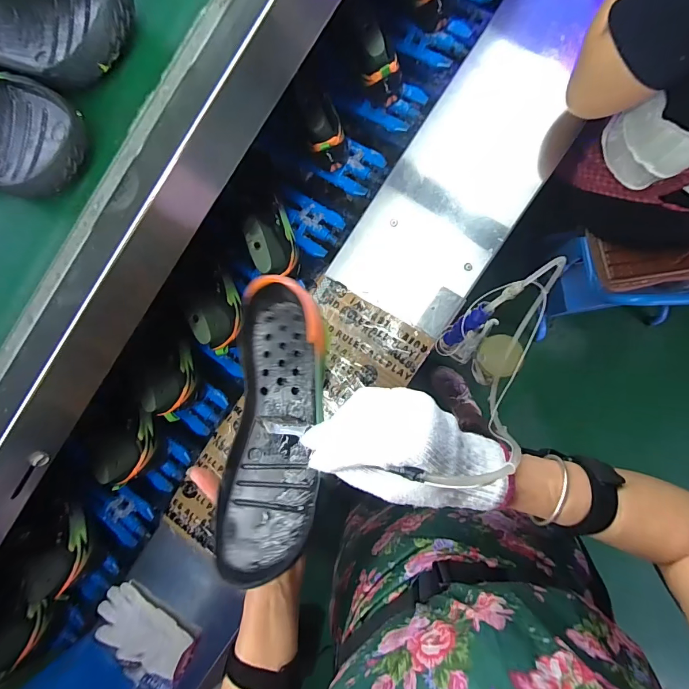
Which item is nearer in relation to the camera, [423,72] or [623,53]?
[623,53]

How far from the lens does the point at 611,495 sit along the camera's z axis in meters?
0.32

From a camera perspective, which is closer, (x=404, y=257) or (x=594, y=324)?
(x=404, y=257)

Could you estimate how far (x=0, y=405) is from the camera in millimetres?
367

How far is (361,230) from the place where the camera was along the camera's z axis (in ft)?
2.28

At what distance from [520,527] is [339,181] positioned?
64.3 cm

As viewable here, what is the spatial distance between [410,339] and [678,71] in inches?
18.59

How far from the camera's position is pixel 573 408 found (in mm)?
1344

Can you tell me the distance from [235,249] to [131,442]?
407 millimetres

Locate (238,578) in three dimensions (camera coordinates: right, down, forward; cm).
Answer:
(-9.1, 20.2, 33.2)

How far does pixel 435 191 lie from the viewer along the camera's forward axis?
26.51 inches

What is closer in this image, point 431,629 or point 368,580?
point 431,629

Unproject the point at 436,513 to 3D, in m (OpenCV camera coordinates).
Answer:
(0.114, 0.209, 0.475)

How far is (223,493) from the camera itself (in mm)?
364

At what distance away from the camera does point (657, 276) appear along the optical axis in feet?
2.73

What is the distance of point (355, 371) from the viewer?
0.69 m

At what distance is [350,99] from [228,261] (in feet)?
1.26

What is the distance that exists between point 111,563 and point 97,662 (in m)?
0.17

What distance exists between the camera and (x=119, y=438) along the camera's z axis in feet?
2.28

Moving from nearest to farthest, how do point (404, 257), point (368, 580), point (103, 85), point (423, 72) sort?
point (103, 85)
point (368, 580)
point (404, 257)
point (423, 72)

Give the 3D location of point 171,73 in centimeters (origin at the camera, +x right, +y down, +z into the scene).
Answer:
(-15.8, -24.8, 35.2)

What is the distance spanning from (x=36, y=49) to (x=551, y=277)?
632 mm

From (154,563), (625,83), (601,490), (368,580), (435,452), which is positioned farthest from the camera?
(154,563)
